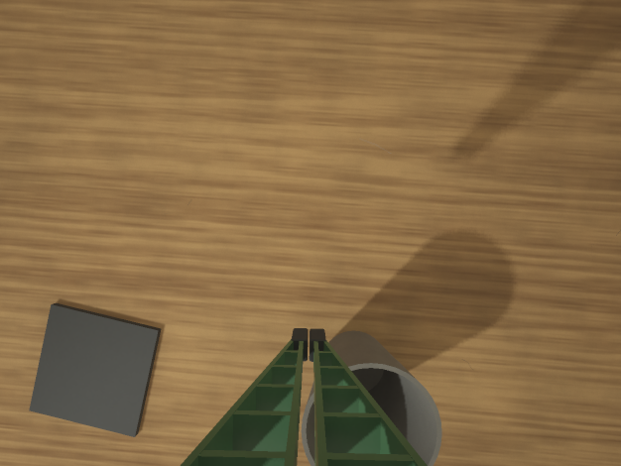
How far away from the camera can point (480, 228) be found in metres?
0.281

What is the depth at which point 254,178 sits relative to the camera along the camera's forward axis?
0.285 m

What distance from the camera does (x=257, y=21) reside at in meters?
0.282

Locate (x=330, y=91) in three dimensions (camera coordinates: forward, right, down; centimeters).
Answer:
(28.2, 1.8, -12.8)

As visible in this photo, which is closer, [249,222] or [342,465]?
[342,465]

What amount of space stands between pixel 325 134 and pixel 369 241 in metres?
0.105

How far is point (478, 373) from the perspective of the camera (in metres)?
0.283

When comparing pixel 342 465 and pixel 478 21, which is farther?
pixel 478 21

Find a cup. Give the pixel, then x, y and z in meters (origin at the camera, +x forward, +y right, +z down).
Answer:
(387, 393), at (0.262, 0.065, 0.136)

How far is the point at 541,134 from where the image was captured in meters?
0.277

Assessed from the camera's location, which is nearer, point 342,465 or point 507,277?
point 342,465

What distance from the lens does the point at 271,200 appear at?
28.5 centimetres

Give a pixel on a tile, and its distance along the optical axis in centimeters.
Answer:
[94, 369], 28.8 centimeters

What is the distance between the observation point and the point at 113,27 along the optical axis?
286mm

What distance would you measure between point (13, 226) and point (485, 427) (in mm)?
478

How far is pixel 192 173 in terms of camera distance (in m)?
0.287

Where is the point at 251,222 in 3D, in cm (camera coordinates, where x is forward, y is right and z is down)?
(28.6, -5.5, -1.0)

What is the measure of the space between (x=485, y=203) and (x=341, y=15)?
21.3 centimetres

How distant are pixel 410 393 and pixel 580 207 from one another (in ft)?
0.736
